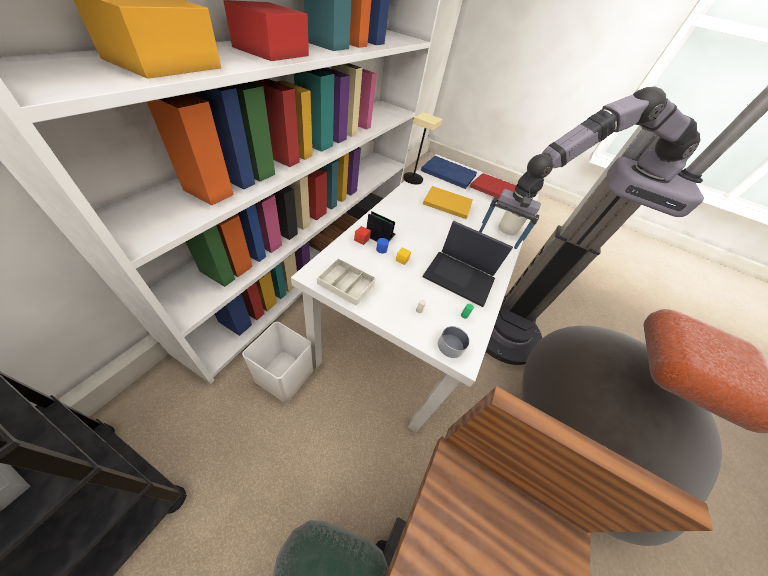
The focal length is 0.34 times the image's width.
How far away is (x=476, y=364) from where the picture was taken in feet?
2.997

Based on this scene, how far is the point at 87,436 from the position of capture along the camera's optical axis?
37.18 inches

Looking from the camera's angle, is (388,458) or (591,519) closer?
(591,519)

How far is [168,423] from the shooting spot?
1.293 m

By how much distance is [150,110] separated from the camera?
2.862ft

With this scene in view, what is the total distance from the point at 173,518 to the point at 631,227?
441.4cm

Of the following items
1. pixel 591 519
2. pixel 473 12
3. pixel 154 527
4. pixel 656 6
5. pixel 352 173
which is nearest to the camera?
pixel 591 519

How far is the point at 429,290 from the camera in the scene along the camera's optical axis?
1.096 m

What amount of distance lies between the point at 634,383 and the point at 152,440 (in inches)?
79.48

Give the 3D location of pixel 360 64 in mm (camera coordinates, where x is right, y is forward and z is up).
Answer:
(-147, 1774, 1398)

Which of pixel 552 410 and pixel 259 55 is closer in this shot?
pixel 259 55

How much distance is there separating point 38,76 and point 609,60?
12.288 feet

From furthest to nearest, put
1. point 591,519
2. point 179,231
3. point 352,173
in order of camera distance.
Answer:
point 352,173 > point 179,231 > point 591,519

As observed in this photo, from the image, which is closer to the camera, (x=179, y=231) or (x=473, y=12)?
(x=179, y=231)

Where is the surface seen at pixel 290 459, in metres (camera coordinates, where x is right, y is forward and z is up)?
(-0.420, 1.274, -0.771)

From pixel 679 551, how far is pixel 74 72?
272.5 cm

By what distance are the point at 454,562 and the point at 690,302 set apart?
3.100 metres

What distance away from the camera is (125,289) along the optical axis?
0.987 meters

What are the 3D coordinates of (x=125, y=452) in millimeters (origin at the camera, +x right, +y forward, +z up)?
(-1045, 1146, -665)

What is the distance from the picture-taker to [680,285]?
2623 millimetres

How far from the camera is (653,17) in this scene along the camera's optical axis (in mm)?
2299

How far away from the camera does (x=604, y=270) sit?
2.593 metres

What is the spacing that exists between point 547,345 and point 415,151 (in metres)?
2.777
